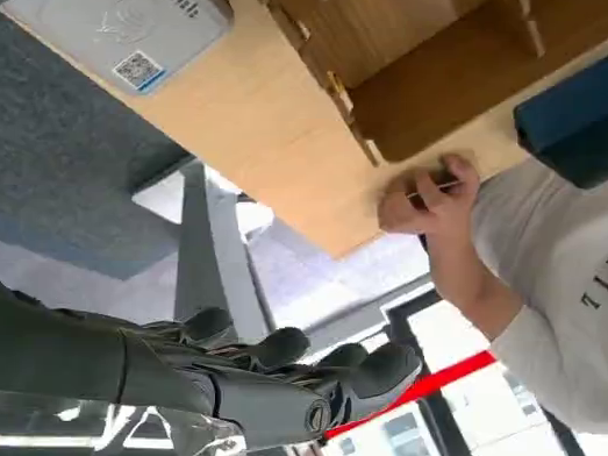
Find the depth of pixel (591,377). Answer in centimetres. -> 84.6 centimetres from the camera.
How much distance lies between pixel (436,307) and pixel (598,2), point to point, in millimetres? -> About 3462 millimetres.
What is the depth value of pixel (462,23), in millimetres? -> It's about 302 millimetres away.
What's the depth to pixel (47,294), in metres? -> 2.055 metres from the camera.
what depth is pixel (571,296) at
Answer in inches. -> I'd say 34.3 inches.
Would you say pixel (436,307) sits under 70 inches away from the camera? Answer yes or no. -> no
